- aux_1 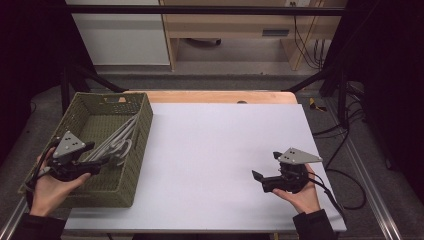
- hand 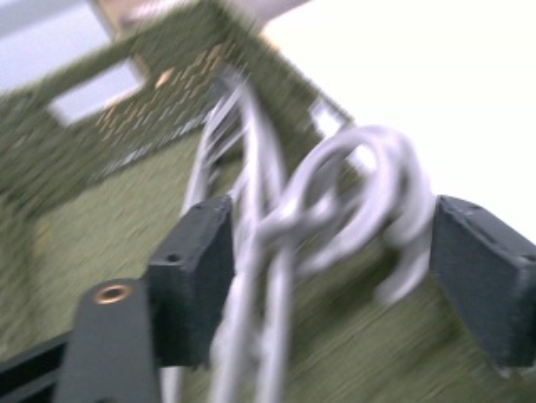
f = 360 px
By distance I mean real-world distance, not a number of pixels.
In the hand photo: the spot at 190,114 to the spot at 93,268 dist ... 17 centimeters
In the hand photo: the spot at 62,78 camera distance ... 30 centimeters
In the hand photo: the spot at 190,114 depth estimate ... 37 centimeters
